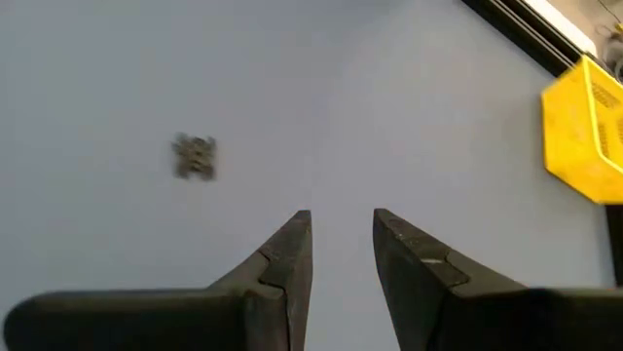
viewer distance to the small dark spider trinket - 198 mm
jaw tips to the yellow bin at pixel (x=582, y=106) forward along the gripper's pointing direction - 254 mm
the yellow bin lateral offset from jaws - right by 288 mm
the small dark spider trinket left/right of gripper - left
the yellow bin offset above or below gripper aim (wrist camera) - up by 5 mm
